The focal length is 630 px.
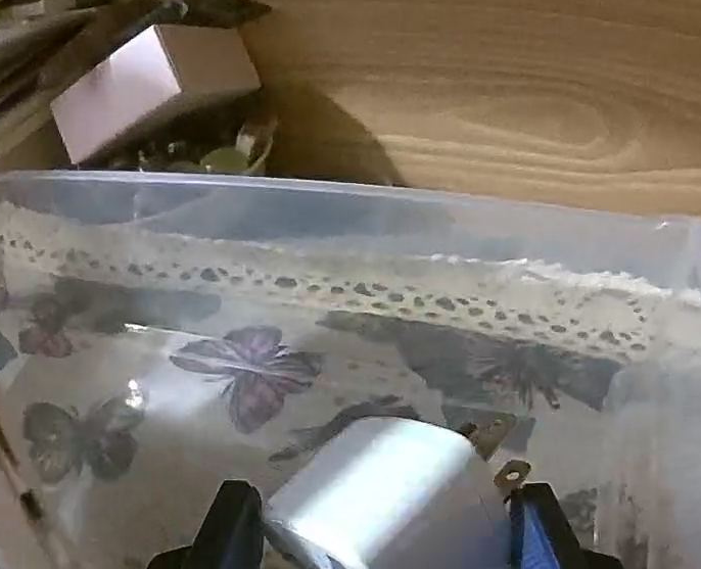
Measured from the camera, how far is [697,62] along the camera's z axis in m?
0.224

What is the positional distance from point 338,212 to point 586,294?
0.323 ft

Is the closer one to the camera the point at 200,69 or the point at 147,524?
the point at 147,524

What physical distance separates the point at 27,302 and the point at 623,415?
0.829ft

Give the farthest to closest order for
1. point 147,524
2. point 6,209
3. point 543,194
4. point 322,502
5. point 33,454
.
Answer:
point 543,194 → point 6,209 → point 33,454 → point 147,524 → point 322,502

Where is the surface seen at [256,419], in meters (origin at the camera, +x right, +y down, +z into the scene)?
(-0.032, 0.046, 0.212)

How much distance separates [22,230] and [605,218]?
236mm

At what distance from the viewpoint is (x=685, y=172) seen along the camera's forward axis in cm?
25.5

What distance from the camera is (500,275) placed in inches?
9.22

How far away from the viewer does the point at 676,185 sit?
0.260 meters

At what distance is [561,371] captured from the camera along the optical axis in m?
0.214

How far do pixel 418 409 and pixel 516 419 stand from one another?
33mm

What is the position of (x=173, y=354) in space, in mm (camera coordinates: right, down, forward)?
(-70, 27, 240)

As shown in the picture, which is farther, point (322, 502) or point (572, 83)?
point (572, 83)

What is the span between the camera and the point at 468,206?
0.576 ft

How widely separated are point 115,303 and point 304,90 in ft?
0.444

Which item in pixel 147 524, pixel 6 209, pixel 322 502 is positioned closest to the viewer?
pixel 322 502

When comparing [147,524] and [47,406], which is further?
[47,406]

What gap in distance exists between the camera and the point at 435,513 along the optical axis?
90 millimetres

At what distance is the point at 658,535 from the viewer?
0.160 metres

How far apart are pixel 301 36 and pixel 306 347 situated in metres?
0.150

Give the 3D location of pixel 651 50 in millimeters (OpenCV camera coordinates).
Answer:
(123, -101, 230)

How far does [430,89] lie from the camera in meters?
0.279
